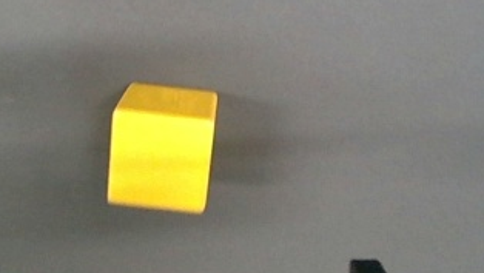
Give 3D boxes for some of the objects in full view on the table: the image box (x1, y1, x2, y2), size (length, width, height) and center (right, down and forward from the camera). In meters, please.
yellow cube: [108, 83, 217, 213], [0.052, 0.047, 0.055], [-0.040, 0.002, 0.310] m

